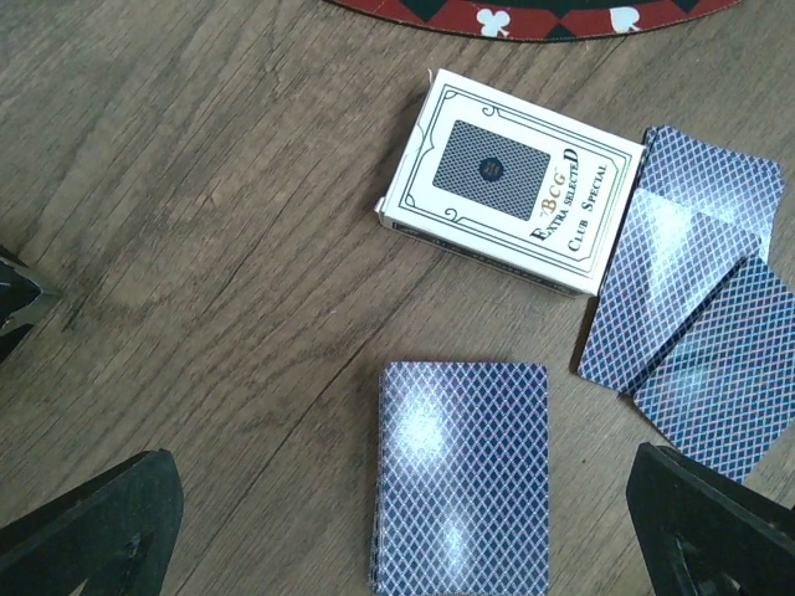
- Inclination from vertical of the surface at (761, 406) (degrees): 88 degrees
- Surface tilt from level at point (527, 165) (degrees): 1 degree
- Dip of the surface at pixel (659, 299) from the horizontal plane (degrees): 4 degrees
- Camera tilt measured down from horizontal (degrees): 84 degrees
